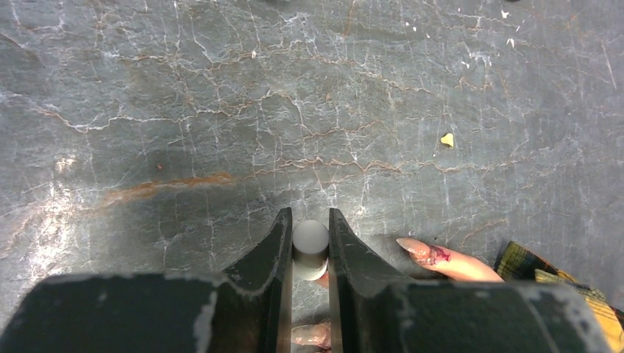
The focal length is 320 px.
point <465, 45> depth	24.7 centimetres
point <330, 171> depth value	18.4 centimetres
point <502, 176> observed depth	27.3 centimetres
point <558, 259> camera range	32.5 centimetres
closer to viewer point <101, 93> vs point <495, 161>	Point <101, 93>
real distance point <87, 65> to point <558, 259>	41.6 centimetres
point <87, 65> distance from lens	12.6 centimetres
